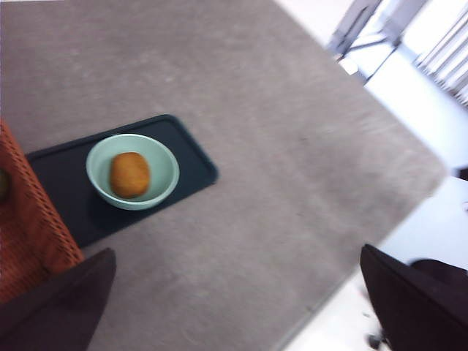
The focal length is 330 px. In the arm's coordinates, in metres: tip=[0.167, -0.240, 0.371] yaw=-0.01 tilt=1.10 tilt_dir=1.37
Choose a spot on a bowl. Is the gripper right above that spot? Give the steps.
Bowl: at (161, 161)
Going straight down, the gripper lands: below the image
Gap right in the image ≈ -0.025 m
Gap up in the image ≈ 0.299 m
Image right, in the arm's axes = (cos(yaw), sin(yaw)) = (cos(-0.01), sin(-0.01)) = (1.000, -0.010)
Image up, in the arm's axes = (-sin(yaw), cos(yaw)) = (0.010, 1.000)
Move = gap right × image right + gap up × image up = -0.025 × (1.000, -0.010) + 0.299 × (0.010, 1.000) = (-0.022, 0.299) m
New position = tip + move = (0.167, -0.240) + (-0.022, 0.299) = (0.145, 0.059) m
Distance to move = √((-0.022)² + 0.299²) = 0.300 m
Lined up (within 0.02 m)? 0.300 ≥ 0.02, so no
